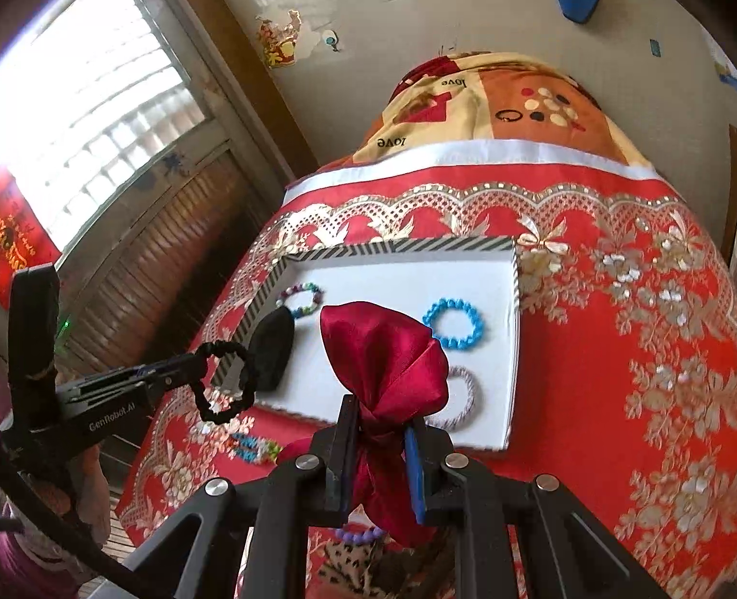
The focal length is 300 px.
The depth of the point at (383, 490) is 0.093 m.
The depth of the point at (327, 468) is 0.068 m.
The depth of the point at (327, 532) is 0.196 m.
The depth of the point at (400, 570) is 0.144 m.
